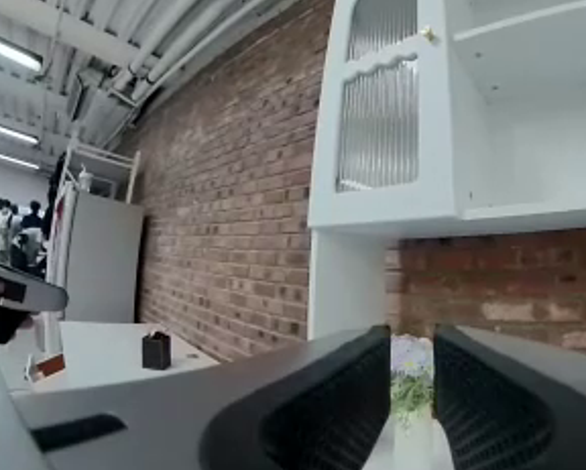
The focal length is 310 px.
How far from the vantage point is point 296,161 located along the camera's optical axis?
4.108ft

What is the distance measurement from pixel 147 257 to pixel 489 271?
2574mm

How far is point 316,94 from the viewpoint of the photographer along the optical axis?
1224mm

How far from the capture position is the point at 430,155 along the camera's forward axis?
17.08 inches

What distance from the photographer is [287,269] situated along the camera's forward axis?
1.21 meters

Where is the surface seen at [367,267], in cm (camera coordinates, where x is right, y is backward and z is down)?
(17.5, -74.4, 8.2)

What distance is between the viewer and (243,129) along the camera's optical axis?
1.65m

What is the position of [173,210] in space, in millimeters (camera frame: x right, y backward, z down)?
(-837, -2258, -153)

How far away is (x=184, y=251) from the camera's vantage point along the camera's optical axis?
2.00m

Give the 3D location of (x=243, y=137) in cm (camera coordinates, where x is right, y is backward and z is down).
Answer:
(-27.7, -163.0, -50.0)

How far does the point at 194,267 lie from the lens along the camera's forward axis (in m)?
1.85

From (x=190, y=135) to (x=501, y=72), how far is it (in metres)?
2.20

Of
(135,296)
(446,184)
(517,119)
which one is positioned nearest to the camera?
(446,184)

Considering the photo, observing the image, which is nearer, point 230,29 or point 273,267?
point 273,267

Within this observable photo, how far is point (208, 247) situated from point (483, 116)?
1497 millimetres

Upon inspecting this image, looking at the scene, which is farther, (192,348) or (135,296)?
(135,296)

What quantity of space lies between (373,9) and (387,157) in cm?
39.6

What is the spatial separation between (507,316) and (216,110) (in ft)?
6.50

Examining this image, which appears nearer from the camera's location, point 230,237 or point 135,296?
point 230,237

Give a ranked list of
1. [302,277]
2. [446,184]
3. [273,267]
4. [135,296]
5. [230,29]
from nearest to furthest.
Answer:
[446,184] → [302,277] → [273,267] → [230,29] → [135,296]

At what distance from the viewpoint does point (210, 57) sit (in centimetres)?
231.1

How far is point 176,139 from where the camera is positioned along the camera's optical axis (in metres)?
2.54

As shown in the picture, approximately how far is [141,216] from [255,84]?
5.196 feet
